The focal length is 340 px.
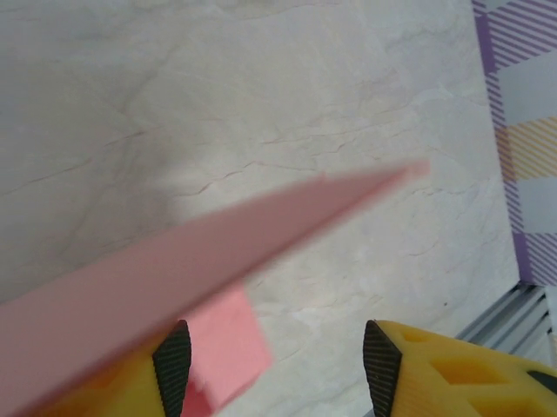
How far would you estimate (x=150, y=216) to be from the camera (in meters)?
0.218

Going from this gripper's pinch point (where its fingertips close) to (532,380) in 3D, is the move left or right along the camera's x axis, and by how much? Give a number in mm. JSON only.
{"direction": "right", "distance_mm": 44}

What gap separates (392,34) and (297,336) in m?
0.324

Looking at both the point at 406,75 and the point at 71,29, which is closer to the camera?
the point at 71,29

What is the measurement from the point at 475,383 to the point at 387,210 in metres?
0.293

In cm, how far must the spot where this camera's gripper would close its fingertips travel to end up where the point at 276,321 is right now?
18.0

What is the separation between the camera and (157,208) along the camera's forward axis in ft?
0.723

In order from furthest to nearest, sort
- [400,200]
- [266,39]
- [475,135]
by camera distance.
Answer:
[475,135] → [400,200] → [266,39]

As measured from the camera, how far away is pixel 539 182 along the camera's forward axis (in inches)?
20.33

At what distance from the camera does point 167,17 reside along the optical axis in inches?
9.07

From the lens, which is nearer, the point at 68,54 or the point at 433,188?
the point at 68,54

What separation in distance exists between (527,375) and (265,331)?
8.46 inches

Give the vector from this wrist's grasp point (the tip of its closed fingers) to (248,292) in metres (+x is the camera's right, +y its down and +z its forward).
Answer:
(-0.019, 0.026, 0.161)

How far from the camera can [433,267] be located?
0.383 m

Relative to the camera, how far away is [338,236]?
0.306 m

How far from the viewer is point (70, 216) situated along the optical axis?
0.194m

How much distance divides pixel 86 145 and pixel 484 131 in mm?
486

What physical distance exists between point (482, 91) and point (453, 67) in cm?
7.3

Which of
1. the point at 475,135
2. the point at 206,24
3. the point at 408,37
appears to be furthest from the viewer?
the point at 475,135

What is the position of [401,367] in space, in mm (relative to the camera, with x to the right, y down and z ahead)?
(26, 32, 68)

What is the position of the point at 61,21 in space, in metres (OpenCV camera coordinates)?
(-0.123, -0.109, 0.196)

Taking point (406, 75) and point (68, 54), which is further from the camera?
point (406, 75)

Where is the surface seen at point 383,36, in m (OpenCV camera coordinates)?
(0.115, -0.182, 0.356)

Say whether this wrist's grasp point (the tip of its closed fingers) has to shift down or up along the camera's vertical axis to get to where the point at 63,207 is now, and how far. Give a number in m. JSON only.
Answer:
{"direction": "up", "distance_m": 0.037}

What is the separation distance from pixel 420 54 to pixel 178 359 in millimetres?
423

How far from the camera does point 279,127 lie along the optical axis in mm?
277

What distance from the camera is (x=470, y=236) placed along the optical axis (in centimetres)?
43.0
